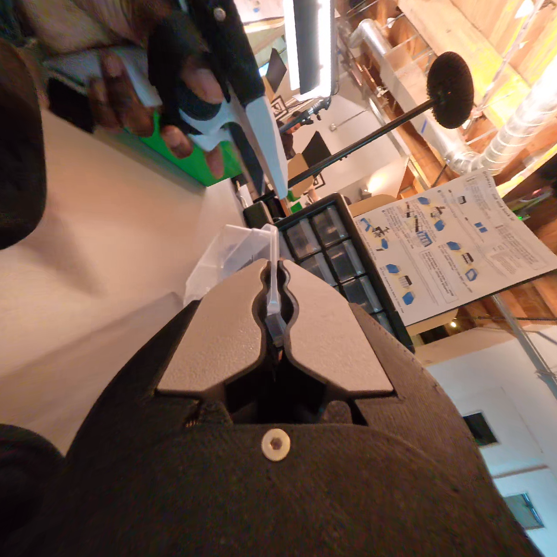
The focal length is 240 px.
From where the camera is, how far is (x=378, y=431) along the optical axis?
0.056m

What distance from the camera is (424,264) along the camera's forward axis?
0.559m

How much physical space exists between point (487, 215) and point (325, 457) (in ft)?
2.455

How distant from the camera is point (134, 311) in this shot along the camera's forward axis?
199mm

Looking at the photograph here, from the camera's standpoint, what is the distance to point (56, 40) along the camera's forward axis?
0.139 metres

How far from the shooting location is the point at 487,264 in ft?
1.791

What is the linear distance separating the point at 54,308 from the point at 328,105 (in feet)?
3.186

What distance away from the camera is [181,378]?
0.067 m

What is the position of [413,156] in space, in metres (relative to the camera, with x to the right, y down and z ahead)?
(2.600, -2.366, 4.690)

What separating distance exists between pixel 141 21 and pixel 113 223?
0.145 m

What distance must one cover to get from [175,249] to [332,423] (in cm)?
27.8

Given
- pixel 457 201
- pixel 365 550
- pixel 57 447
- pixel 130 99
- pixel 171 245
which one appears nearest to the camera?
pixel 365 550

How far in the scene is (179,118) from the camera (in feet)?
0.515

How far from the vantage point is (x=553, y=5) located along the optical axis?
6.870 feet

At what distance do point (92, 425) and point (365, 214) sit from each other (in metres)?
0.640

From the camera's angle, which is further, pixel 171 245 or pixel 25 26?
pixel 171 245

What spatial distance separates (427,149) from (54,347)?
5876mm

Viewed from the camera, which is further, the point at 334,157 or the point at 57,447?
the point at 334,157

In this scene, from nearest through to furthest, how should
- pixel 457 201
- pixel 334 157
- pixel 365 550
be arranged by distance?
pixel 365 550, pixel 457 201, pixel 334 157

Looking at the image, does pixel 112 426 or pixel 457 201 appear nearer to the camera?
pixel 112 426

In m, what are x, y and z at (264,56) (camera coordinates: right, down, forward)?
(-0.270, -4.445, 4.810)

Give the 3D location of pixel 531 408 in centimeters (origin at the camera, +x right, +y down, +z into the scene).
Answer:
(369.4, 188.6, 359.4)

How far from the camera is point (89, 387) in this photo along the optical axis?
146 millimetres
